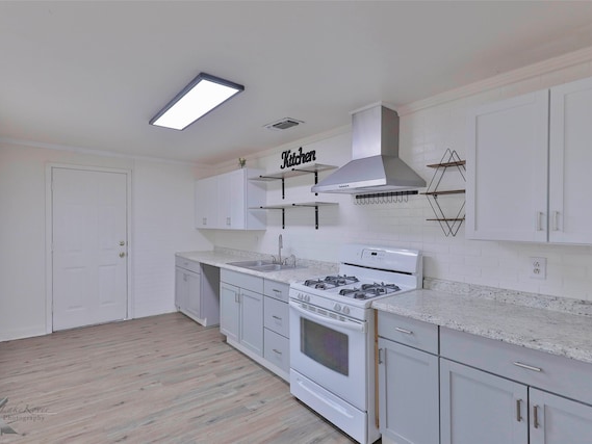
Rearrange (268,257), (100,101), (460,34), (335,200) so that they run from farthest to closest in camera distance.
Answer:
1. (268,257)
2. (335,200)
3. (100,101)
4. (460,34)

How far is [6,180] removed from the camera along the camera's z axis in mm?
3906

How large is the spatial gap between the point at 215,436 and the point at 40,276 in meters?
3.30

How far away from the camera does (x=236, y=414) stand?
2.48 metres

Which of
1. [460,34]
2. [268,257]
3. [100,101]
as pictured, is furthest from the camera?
[268,257]

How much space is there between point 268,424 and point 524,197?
7.22 feet

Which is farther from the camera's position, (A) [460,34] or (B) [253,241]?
(B) [253,241]

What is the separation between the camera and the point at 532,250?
79.5 inches

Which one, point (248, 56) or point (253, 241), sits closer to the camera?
point (248, 56)

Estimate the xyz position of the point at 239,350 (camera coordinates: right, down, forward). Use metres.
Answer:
(-0.61, 1.40, 3.62)

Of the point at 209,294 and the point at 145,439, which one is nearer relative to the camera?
the point at 145,439

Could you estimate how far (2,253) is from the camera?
3.88 m

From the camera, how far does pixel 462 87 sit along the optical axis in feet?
7.54

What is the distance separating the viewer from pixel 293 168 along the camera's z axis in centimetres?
342

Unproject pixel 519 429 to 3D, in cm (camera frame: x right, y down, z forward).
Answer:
(102, 95, 151)

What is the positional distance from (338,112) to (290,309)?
1.71 meters

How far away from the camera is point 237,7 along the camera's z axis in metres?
1.47

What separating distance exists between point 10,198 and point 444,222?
4681mm

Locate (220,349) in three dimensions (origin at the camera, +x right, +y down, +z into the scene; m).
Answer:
(-0.84, 1.41, 3.68)

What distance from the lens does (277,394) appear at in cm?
276

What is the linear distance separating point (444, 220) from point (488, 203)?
503 mm

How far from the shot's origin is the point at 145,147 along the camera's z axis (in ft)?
13.7

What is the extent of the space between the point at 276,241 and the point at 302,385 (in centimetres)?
190
